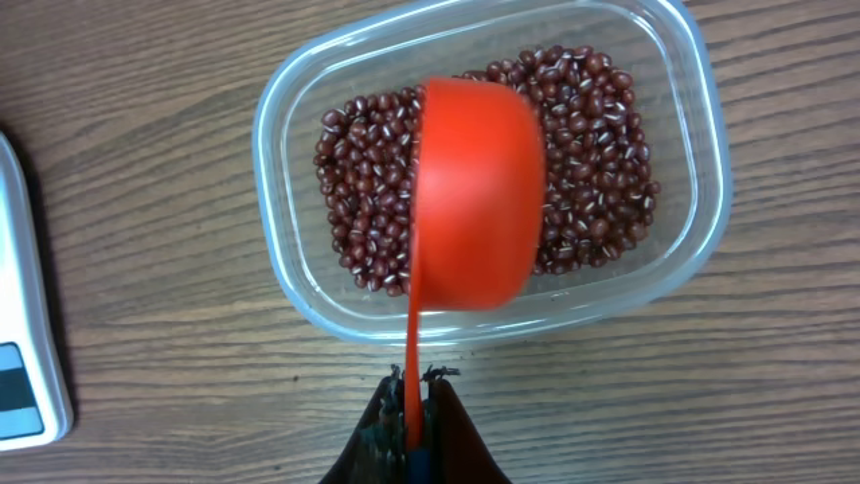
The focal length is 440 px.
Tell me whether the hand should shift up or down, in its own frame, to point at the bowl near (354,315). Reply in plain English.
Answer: You'd move down.
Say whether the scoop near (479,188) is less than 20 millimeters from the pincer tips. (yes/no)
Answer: No
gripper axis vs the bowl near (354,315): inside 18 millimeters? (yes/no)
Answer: No
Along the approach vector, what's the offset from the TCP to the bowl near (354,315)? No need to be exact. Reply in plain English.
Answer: Close to 64 millimeters.
